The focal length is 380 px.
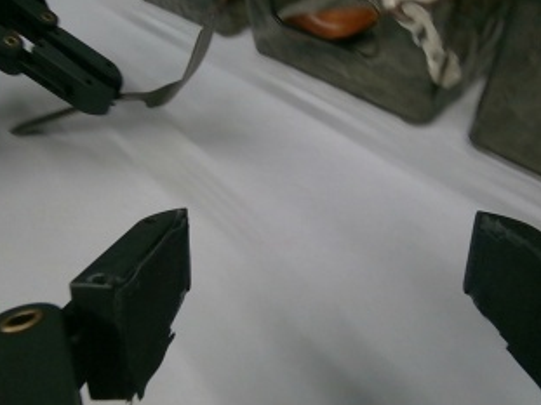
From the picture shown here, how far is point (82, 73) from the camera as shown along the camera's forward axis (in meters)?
0.217

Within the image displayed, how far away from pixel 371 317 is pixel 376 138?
0.103 meters

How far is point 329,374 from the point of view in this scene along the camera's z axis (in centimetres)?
13.6

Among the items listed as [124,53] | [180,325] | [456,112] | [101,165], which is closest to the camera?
[180,325]

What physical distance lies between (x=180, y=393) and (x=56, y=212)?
128mm

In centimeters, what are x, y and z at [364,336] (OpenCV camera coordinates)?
(3.6, 5.1, 14.2)

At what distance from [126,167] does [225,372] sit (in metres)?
0.137

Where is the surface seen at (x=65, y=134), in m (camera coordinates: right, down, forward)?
(-0.136, -0.045, 0.258)

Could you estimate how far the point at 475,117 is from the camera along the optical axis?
7.03 inches

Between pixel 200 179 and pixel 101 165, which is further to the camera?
pixel 101 165

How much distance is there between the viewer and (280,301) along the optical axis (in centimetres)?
15.7

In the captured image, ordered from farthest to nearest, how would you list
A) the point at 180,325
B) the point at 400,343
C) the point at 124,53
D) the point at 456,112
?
the point at 124,53 → the point at 456,112 → the point at 180,325 → the point at 400,343

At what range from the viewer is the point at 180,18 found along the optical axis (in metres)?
0.342

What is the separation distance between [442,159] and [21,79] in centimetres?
32.8

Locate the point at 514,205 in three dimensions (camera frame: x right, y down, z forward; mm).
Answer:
(111, 2, 166)

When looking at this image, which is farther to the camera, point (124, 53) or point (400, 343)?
point (124, 53)

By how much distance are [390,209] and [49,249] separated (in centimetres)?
17.2

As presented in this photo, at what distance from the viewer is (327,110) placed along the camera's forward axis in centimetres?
22.8

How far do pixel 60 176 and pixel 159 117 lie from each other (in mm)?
70

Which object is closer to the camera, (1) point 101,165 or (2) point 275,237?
(2) point 275,237

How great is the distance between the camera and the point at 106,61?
0.750 ft

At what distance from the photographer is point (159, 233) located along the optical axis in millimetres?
82

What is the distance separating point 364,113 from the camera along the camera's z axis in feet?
0.723
